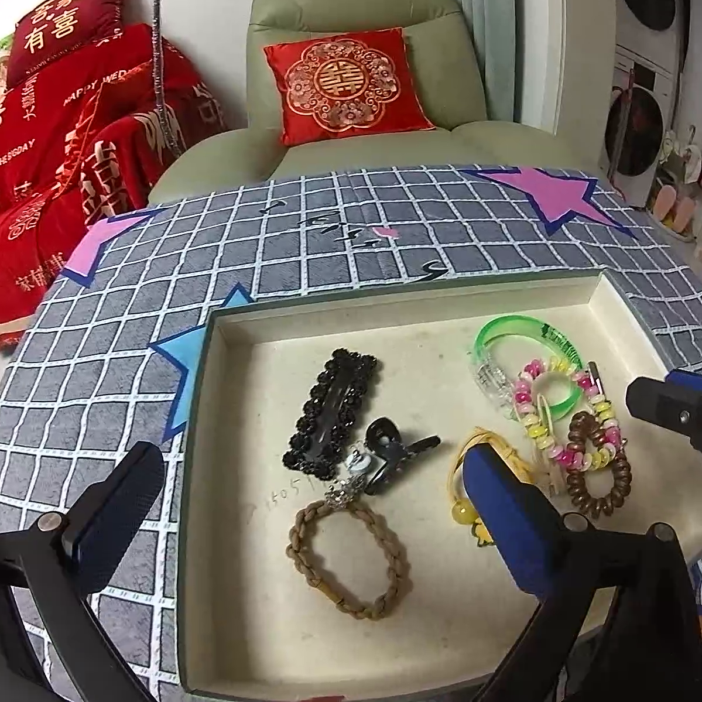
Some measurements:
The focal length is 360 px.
- gripper aperture needed for the black hair clip at (336, 394)? (in millimeters) Answer in JSON.
- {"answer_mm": 28}
- Say the depth of the tray at (258, 634). (in millimeters) Answer in JSON.
- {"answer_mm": 126}
- From this vantage point, how far off is the red cushion at (349, 85)? (in millimeters) Answer in JSON.
- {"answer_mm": 793}
